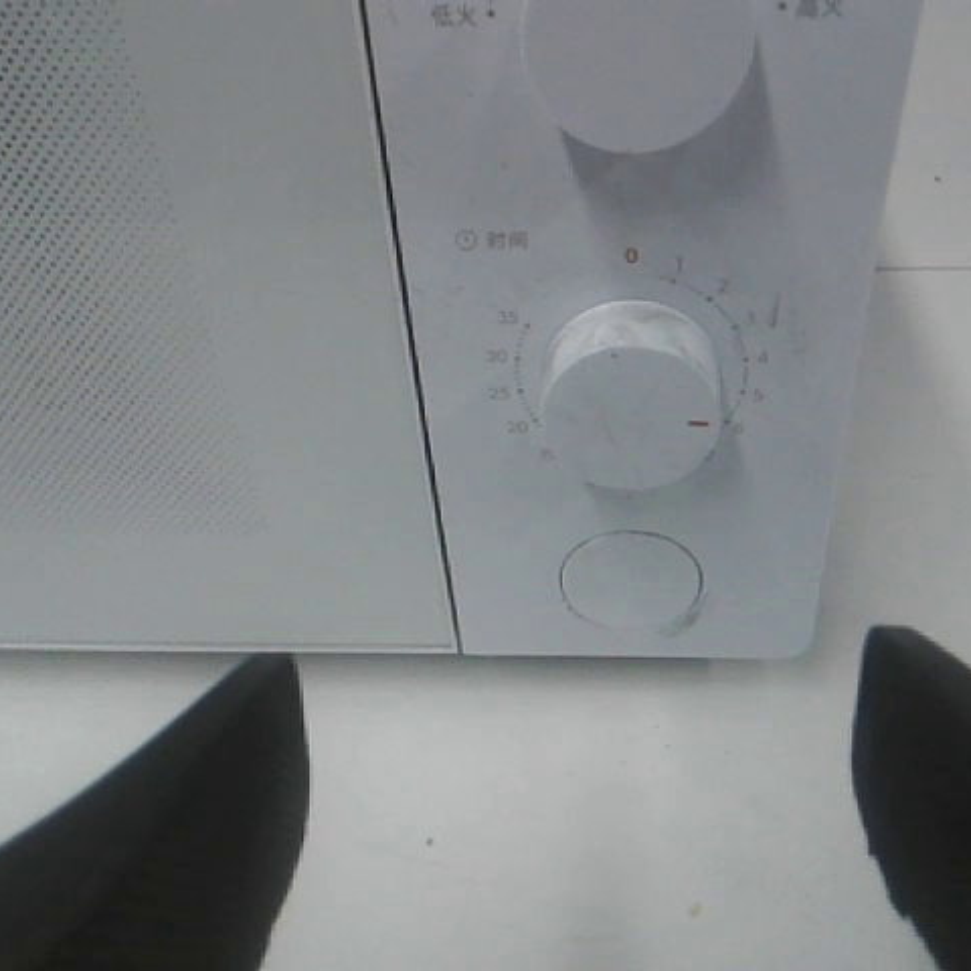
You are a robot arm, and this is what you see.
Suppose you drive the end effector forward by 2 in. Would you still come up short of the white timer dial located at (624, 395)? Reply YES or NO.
YES.
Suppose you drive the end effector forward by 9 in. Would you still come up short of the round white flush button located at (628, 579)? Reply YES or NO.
NO.
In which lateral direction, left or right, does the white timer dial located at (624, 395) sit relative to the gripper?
Right.
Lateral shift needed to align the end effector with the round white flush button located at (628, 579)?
Right: 19 mm.
